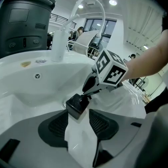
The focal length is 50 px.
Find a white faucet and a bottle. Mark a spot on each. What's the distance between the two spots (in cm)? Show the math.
White faucet: at (58, 45), depth ≈ 14.0 cm
Bottle: at (77, 104), depth ≈ 18.8 cm
Gap in the image plane ≈ 22.1 cm
Depth gap = 18.8 − 14.0 = 4.8 cm
Straight-line distance = √(gap in the image plane² + depth gap²) = √(22.1² + 4.8²) = 22.6 cm
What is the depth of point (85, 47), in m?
0.57
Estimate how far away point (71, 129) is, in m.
0.16
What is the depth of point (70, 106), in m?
0.18
